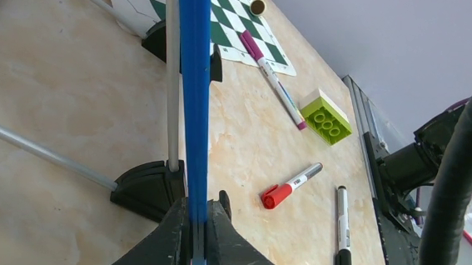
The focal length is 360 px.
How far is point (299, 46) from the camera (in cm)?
63.1
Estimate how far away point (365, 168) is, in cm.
53.5
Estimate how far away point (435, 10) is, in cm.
67.2
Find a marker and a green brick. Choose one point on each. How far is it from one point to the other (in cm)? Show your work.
Marker: at (245, 37), depth ≈ 45.0 cm
Green brick: at (326, 117), depth ≈ 45.3 cm
Gap across the image ≈ 14.3 cm
Depth gap = 45.3 − 45.0 = 0.3 cm
Straight-line distance = √(gap across the image² + depth gap²) = √(14.3² + 0.3²) = 14.3 cm
